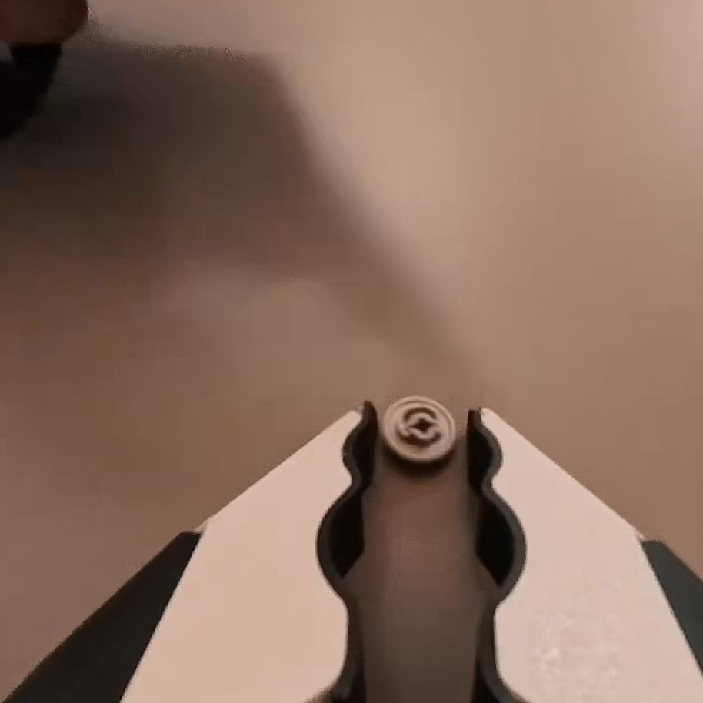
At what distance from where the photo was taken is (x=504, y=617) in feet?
0.240

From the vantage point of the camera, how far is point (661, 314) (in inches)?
6.36

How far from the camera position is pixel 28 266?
191 mm

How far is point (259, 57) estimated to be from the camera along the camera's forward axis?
0.215 meters

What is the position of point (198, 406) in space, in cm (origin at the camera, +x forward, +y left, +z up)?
(16.6, 3.8, -1.6)

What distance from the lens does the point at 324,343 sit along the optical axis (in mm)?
170

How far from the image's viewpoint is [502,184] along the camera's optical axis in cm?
18.5

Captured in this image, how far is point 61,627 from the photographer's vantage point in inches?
5.69

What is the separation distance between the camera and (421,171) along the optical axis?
19.1 cm

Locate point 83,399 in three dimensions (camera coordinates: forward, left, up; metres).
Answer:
(0.171, 0.068, -0.015)

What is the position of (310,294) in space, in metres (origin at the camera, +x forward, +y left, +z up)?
(0.177, 0.010, 0.013)

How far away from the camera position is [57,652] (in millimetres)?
74
